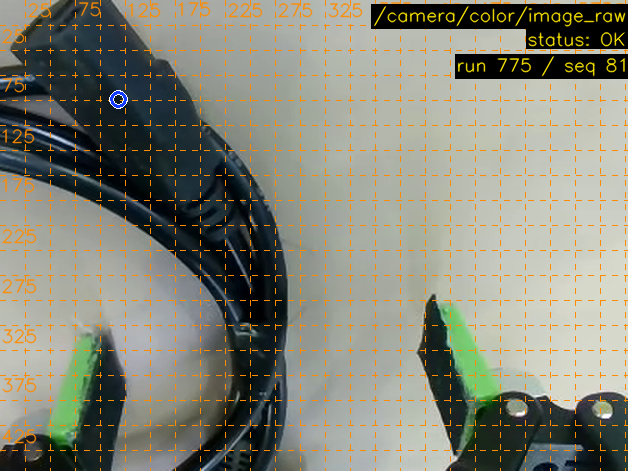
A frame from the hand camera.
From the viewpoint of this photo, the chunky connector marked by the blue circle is 0.094 m away.
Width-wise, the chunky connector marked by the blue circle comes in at 0.020 m.
